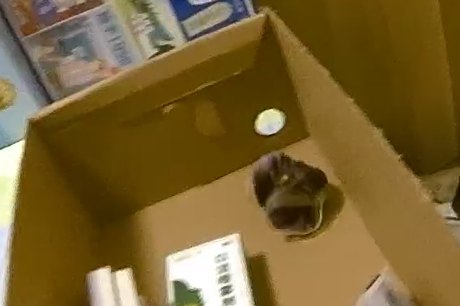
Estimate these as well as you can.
If I put my fingers on the left side of the dark rolled sock at <289, 189>, from the camera's view, are they between the dark rolled sock at <289, 189> and the green-and-white medicine packet at <212, 283>?
yes
If rows were numbered upward starting from the bottom edge, which of the green-and-white medicine packet at <212, 283> or the dark rolled sock at <289, 189> would be in a higher-numbered row?
the dark rolled sock
If I tell a helper to swap the green-and-white medicine packet at <212, 283> with the dark rolled sock at <289, 189>, in which direction would they carry the green-and-white medicine packet at <212, 283> across the image, left or right?
right
